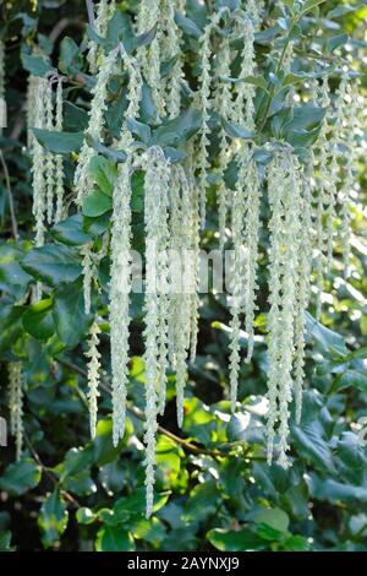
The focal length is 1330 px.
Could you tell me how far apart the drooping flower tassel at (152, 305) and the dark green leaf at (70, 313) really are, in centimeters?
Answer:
14.7 cm
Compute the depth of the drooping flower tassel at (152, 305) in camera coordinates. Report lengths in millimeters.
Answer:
847 mm
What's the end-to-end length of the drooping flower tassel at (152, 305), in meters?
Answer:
0.233 m
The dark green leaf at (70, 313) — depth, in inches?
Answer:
38.6 in
